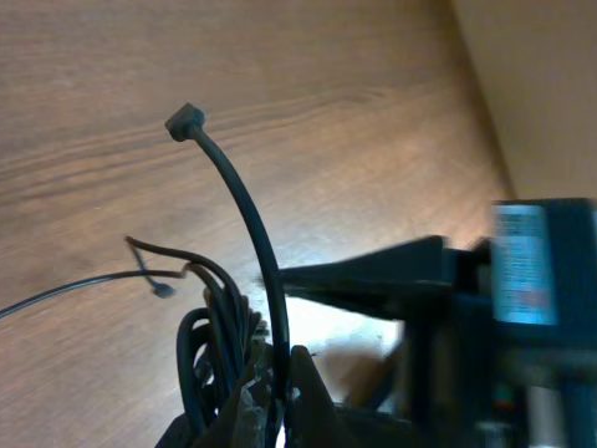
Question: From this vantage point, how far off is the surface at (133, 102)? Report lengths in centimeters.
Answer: The surface at (133, 102) sits about 33.6 centimeters away.

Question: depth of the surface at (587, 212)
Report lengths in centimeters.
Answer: Roughly 10.0 centimeters from the viewpoint.

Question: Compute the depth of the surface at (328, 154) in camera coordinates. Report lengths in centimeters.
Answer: It's about 49.0 centimeters away.

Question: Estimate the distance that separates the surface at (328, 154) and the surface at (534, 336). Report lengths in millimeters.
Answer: I'd say 413 millimeters.

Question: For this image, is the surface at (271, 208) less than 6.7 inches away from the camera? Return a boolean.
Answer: False

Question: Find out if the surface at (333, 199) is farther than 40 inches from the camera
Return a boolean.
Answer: False

